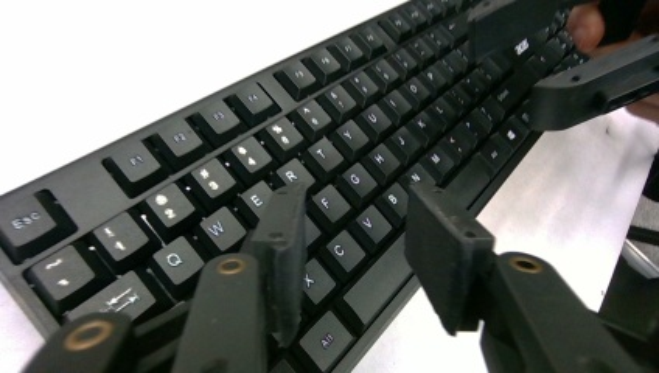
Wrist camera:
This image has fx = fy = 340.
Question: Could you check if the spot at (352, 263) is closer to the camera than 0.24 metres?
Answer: Yes.

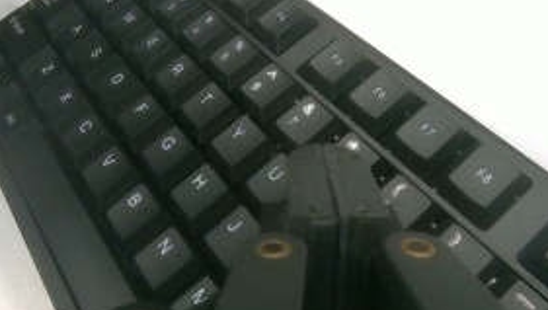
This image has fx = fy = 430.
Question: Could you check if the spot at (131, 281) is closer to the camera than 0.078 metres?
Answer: No.

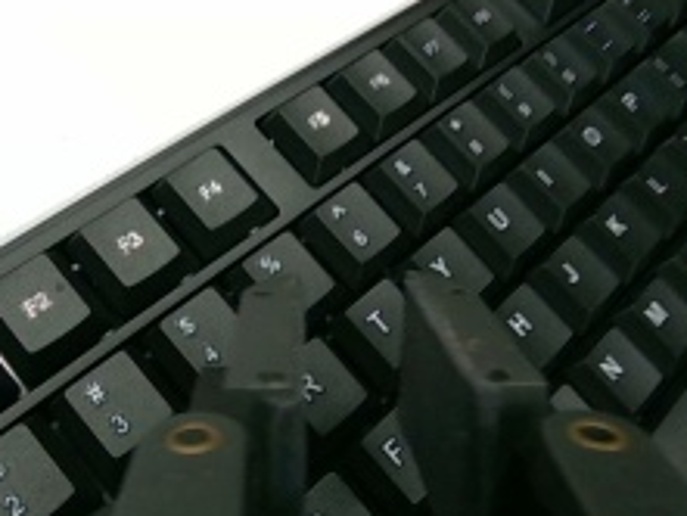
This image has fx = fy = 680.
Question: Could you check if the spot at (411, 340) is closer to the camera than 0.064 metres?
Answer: No.

